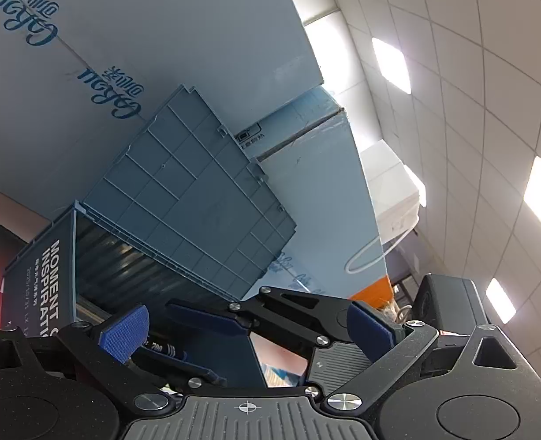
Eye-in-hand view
<question>Camera-to-point at x=427, y=169 range? A rough figure will do.</question>
<answer>I'd say 416 centimetres.</answer>
<question>Tell me the distance from the camera to the point at x=445, y=84. A rough figure will do.</question>
<answer>It's 255 centimetres away.</answer>
<question>How far away from the viewer does the point at x=302, y=98 sit? A rough figure will do.</question>
<answer>The camera is 26 centimetres from the point at x=302, y=98.</answer>
